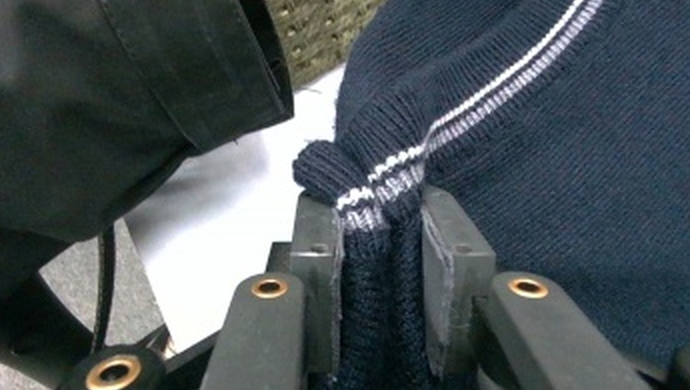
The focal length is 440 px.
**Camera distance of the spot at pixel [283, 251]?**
around 0.084 m

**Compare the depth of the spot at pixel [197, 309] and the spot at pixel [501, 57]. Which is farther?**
the spot at pixel [197, 309]

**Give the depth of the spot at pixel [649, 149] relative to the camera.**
around 0.105 m

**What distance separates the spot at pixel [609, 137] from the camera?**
around 0.106 m

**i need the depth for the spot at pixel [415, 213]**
around 0.088 m

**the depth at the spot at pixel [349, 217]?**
around 0.084 m

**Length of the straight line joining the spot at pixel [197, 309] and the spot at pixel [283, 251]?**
around 0.153 m

